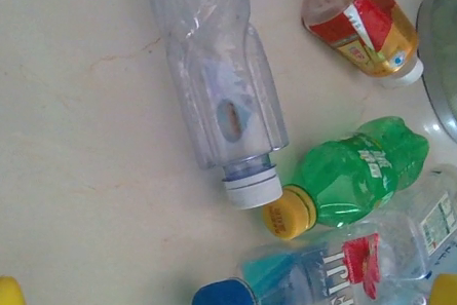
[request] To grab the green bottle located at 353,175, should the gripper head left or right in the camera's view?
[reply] Right
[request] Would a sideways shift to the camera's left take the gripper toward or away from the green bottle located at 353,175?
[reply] Away from
